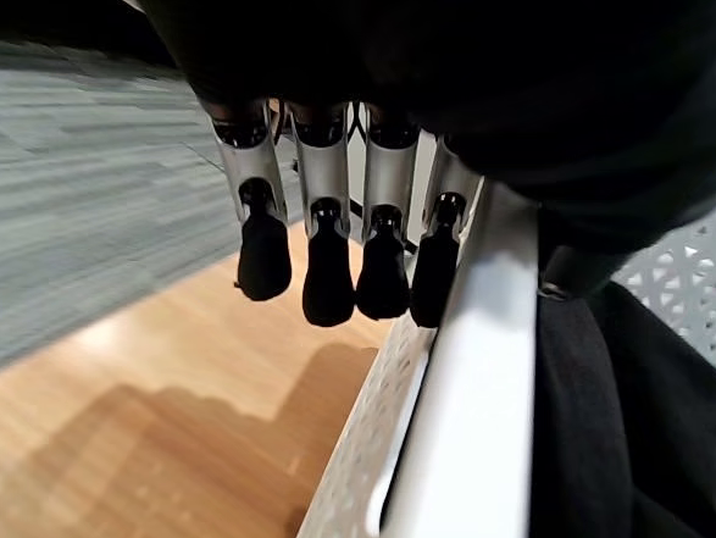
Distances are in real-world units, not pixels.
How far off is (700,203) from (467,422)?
5.7 cm

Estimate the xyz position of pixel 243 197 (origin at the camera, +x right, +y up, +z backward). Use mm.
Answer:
(-38, 24, -128)

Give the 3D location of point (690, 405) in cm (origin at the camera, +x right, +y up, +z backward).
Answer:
(13.0, -5.3, -14.2)

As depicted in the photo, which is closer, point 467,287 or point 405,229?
point 467,287

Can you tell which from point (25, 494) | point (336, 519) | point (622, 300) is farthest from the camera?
point (622, 300)

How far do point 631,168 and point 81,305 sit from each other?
0.960m

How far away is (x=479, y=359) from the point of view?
66 mm

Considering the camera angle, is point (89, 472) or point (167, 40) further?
point (89, 472)

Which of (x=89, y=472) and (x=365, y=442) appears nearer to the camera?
(x=365, y=442)

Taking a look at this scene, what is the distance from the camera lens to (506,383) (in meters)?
0.063

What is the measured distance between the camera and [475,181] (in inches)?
3.85

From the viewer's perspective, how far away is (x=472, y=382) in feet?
0.207

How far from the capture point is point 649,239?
0.076 m

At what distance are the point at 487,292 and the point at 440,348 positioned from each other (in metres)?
0.015

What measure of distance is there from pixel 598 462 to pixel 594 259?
0.063 m

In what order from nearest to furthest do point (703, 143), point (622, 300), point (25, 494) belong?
point (703, 143)
point (25, 494)
point (622, 300)

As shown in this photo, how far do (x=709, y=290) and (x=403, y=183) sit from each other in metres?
0.187

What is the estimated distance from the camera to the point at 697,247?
0.605 ft

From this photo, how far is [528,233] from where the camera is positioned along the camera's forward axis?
89 mm

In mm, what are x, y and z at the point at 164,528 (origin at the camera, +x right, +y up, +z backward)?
(-67, -90, -129)

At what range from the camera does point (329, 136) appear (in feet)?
0.326

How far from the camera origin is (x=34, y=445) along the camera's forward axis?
0.130 m

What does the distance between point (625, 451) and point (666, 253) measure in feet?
0.408
